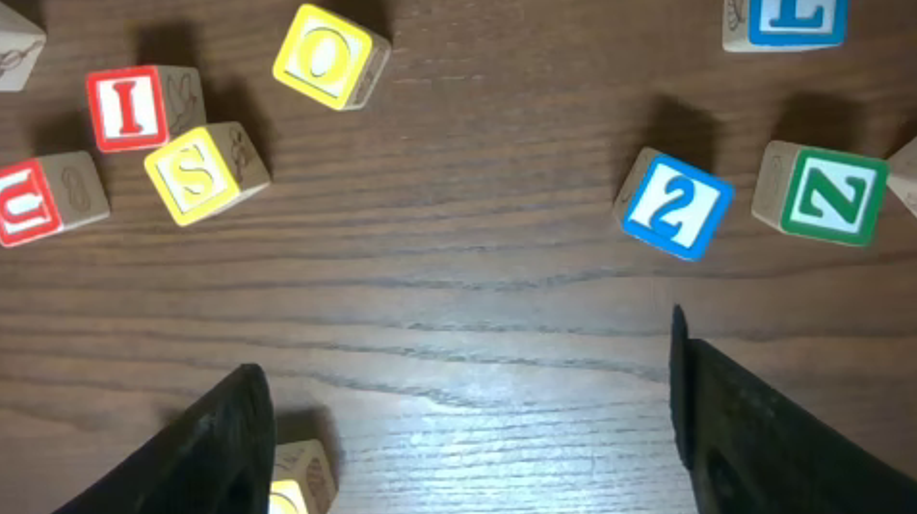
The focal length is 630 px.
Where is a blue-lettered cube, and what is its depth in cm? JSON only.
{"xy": [675, 199], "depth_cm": 21.4}
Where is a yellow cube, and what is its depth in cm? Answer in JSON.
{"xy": [332, 62], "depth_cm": 22.3}
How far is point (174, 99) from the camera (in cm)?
24.0
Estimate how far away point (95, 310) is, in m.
0.283
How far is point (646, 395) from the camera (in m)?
0.255
